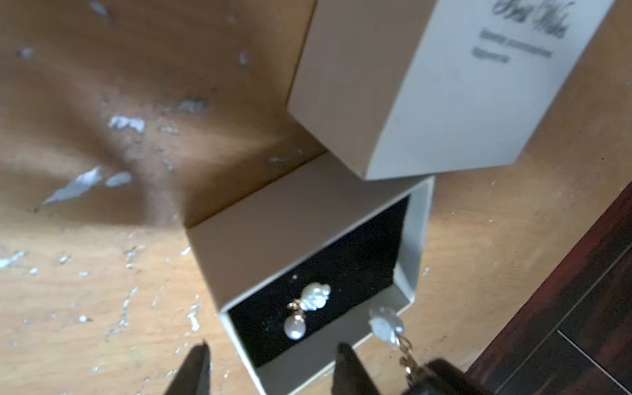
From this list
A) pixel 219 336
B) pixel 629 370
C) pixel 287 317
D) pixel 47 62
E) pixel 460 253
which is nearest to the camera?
pixel 47 62

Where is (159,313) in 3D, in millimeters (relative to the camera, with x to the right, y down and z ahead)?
(-57, 39, 131)

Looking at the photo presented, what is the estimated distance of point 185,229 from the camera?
0.12 m

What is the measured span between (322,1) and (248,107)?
33 millimetres

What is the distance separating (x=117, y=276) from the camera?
10.9cm

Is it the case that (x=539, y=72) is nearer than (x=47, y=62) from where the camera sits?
No

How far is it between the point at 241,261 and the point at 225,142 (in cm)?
3.3

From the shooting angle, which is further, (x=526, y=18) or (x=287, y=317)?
(x=287, y=317)

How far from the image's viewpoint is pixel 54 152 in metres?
0.08

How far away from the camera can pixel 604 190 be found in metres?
0.43

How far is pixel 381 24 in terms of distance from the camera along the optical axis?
0.267 ft

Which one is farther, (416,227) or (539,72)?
(416,227)

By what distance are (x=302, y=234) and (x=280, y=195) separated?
0.02 meters

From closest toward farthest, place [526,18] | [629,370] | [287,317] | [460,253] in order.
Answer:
[526,18], [287,317], [460,253], [629,370]

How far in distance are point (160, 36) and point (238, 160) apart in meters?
0.04

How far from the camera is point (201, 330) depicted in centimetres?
15.4

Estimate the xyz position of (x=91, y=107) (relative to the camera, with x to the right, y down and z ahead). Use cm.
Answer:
(-5.1, -1.9, 7.5)

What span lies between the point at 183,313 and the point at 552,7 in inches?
5.72

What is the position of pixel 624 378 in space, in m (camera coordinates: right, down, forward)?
(0.353, 0.193, 0.521)

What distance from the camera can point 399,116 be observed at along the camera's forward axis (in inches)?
3.35

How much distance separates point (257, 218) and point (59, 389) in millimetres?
93

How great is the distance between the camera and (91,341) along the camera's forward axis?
0.391 feet

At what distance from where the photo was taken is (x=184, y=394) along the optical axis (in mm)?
77
